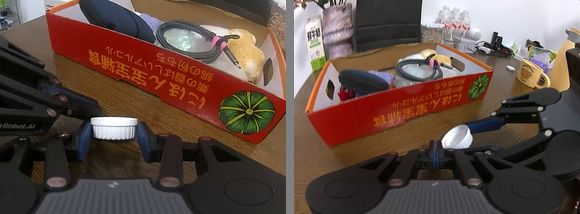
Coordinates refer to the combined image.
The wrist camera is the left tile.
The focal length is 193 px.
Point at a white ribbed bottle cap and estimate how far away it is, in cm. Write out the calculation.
Location: (114, 127)
Edge pixels: (114, 116), (114, 140)
Apparent size = 140 - 116 = 24 px
Physical size ~ 1.8 cm
Distance from the camera = focal length * physical size / apparent size = 193 * 1.8 / 24 = 14.5 cm
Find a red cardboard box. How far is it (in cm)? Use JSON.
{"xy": [152, 70], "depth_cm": 19.8}
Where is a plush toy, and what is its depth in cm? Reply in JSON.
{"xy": [246, 49], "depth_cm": 23.2}
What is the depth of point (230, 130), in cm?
17.7
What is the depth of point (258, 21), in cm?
37.6
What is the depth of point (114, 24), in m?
0.21
